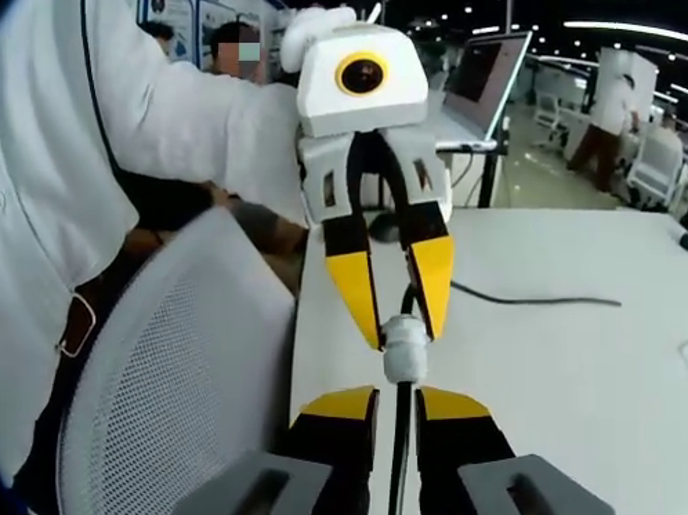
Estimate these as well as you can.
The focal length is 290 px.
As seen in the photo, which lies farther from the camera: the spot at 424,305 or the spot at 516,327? The spot at 516,327
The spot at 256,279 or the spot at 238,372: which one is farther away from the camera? The spot at 256,279
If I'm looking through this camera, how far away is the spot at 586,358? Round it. 26 cm
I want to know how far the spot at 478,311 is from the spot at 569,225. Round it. 37 cm
